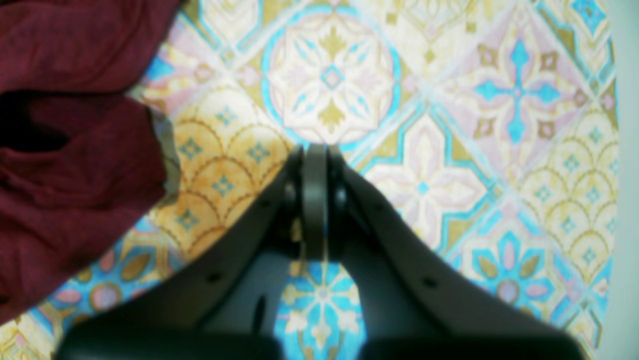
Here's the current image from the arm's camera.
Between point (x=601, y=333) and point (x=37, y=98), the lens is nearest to point (x=37, y=98).
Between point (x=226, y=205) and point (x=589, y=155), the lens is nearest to point (x=226, y=205).
